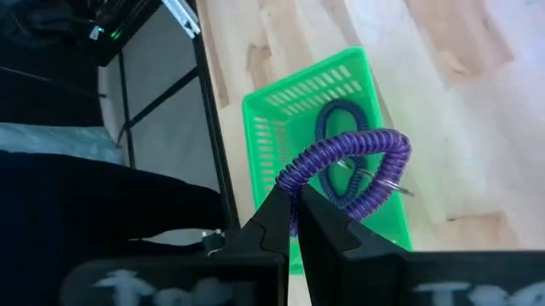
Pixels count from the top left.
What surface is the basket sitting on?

A light wooden tabletop.

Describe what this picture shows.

A dark gripper holds a purple coiled band with a metal ring above a green plastic basket that has a darker coiled band in it, on a wooden surface.

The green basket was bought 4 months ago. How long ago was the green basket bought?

4 months ago.

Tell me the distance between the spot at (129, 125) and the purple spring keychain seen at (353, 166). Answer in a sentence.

The estimated distance from the purple spring keychain seen at (353, 166) to the spot at (129, 125) is 213.6 cm.

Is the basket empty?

No, a coiled band is in it.

